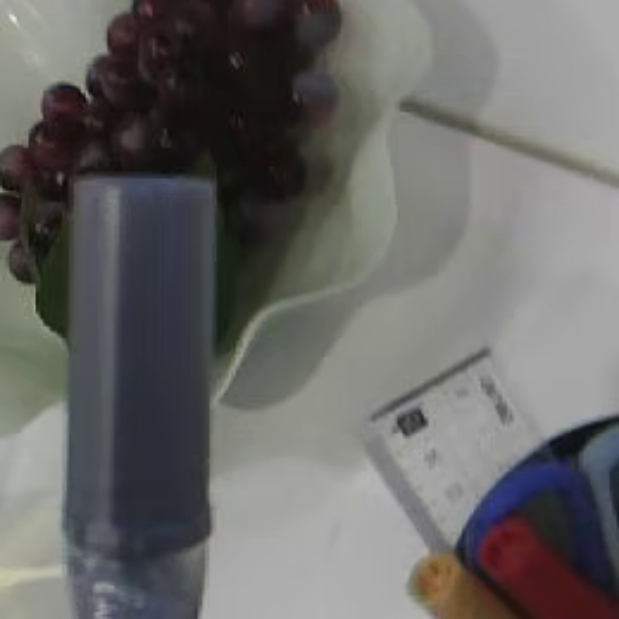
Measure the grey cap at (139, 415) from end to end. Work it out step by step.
Real size ≈ 3.3 cm
Opposite edges: (137, 553), (143, 177)
Apparent size = √((143 − 137)² + (553 − 177)²) = 376 px
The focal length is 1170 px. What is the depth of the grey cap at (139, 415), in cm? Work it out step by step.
Depth = focal length × real size / apparent size = 1170 × 3.3 / 376 = 10.3 cm
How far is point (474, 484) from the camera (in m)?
0.229
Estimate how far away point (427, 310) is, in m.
0.392
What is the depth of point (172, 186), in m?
0.098
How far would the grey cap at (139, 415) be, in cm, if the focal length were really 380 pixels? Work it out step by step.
Depth = focal length × real size / apparent size = 380 × 3.3 / 376 = 3.3 cm
